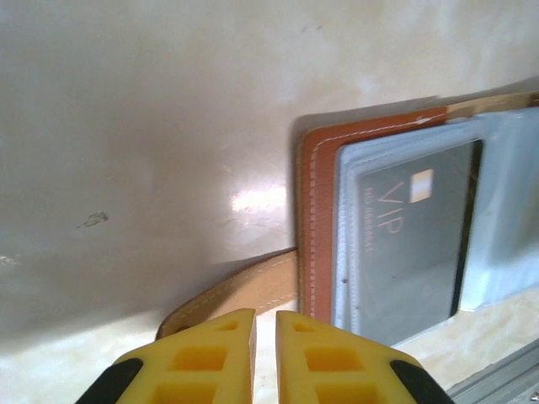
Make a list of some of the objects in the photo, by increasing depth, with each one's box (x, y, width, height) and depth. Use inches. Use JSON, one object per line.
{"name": "brown leather wallet", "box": [157, 92, 382, 246], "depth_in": 4.5}
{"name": "gray VIP card", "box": [355, 141, 127, 203], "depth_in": 4.7}

